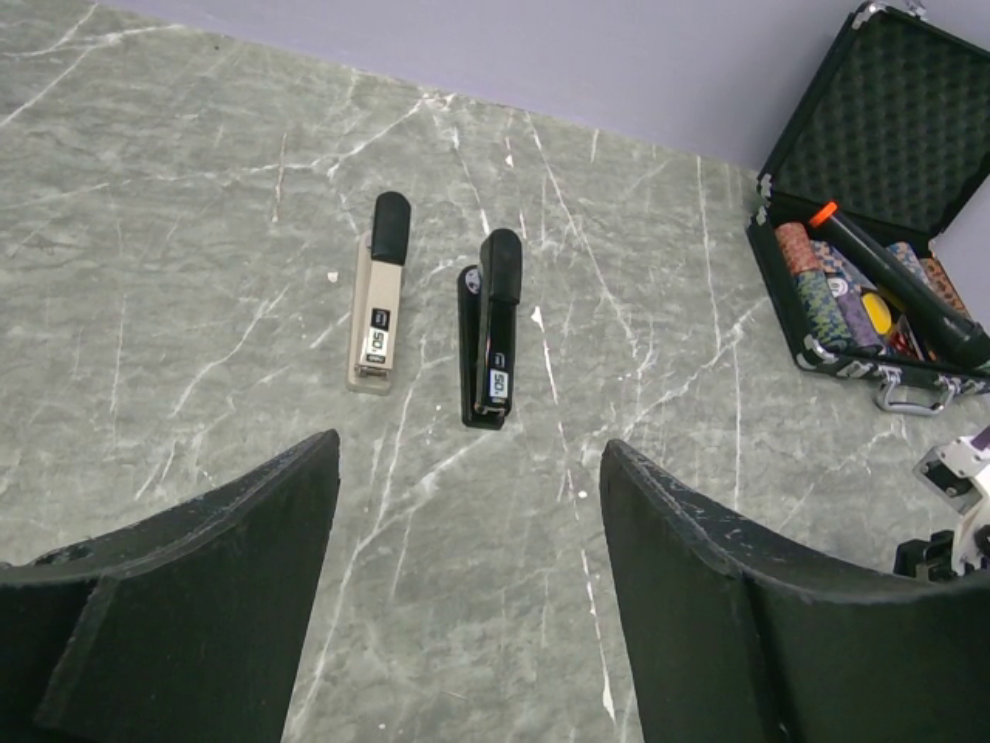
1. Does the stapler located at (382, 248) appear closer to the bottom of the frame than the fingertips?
No.
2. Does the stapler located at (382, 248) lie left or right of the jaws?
Left.
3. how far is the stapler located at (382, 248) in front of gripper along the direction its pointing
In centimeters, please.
26.8 centimeters.
